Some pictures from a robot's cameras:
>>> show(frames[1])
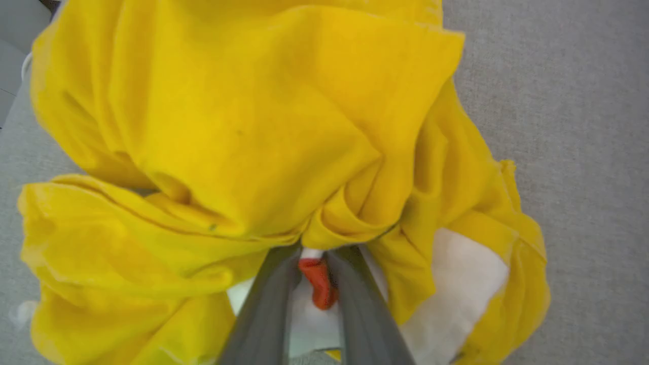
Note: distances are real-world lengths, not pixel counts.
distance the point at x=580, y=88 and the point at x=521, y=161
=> Roughly 71 mm
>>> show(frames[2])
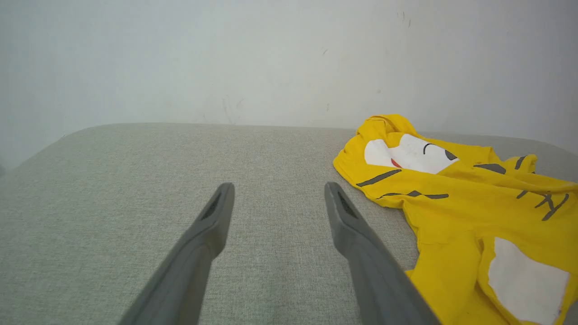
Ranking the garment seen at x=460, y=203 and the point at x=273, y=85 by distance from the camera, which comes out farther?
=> The point at x=273, y=85
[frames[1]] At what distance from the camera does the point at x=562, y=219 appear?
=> Roughly 124 mm
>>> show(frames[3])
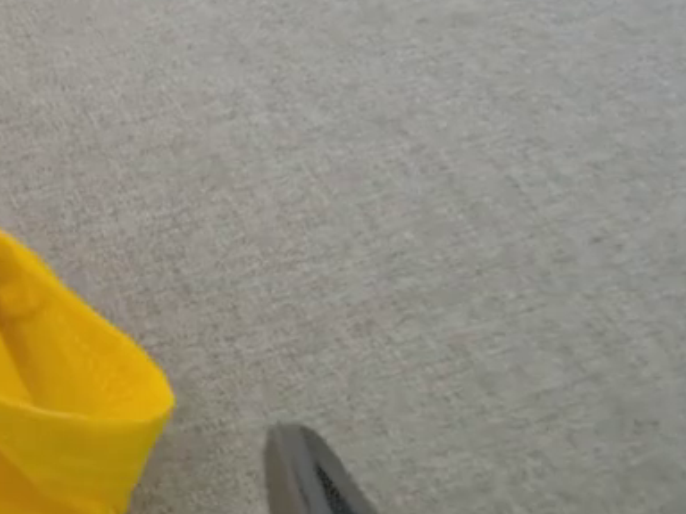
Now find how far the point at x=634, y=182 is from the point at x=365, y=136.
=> Roughly 55 mm
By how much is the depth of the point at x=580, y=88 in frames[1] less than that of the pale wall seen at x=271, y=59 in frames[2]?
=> 362 mm
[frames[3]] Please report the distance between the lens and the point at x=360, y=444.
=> Roughly 148 mm
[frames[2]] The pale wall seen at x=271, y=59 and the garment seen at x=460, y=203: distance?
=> Roughly 449 mm
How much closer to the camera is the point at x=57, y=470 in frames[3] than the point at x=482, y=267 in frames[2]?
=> 46 mm
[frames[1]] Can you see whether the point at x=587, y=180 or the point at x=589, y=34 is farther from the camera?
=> The point at x=589, y=34
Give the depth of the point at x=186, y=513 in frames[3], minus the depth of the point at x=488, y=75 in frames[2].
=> -407 mm
